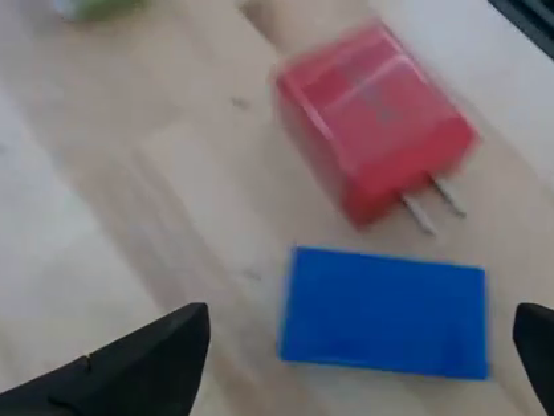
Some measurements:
- How wide is the blue block, for grasping purposes? (Unit: centimeters)
- 3.1 centimeters
- Depth to the blue block, please. (Unit: centimeters)
- 12.1 centimeters
- Along whichever side is longest, how long is the blue block? (Unit: centimeters)
- 5.6 centimeters
